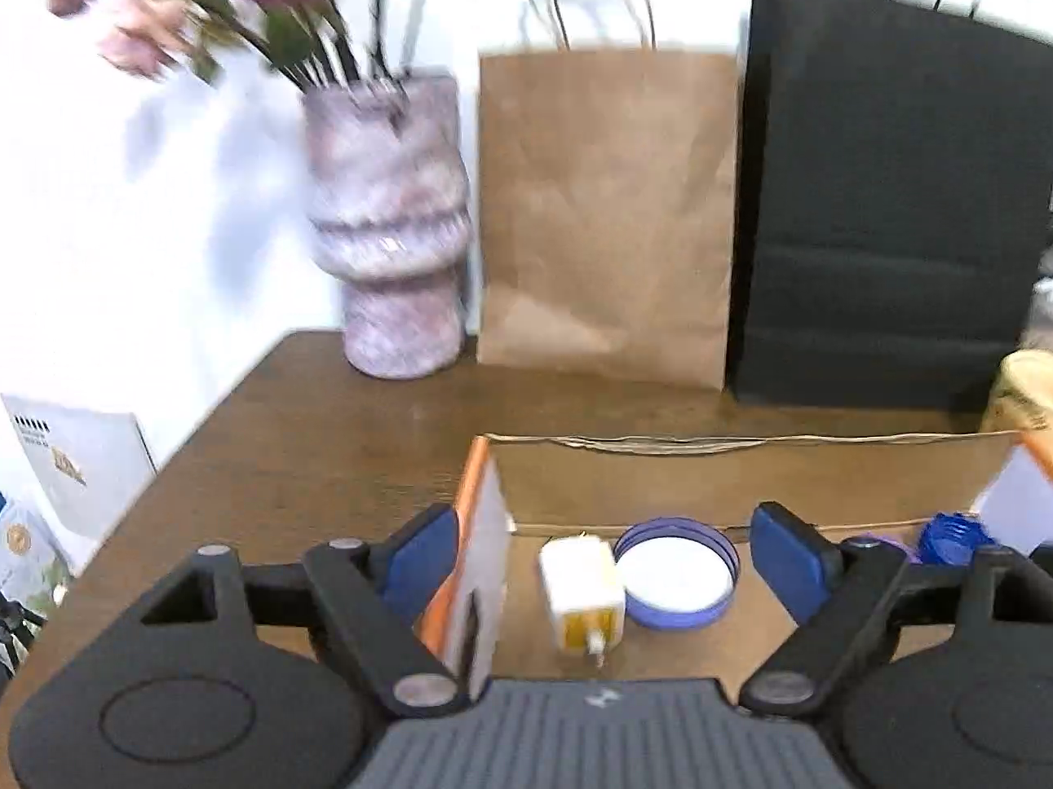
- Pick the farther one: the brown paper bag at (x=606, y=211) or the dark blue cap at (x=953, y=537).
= brown paper bag
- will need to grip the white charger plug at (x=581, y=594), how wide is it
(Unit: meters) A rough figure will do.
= 0.04
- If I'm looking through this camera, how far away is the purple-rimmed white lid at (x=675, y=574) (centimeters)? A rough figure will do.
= 31
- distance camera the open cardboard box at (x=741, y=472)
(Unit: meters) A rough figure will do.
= 0.33
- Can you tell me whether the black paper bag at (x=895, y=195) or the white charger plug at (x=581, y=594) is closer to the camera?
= white charger plug
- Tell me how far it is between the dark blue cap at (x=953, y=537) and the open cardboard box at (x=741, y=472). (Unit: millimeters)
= 140
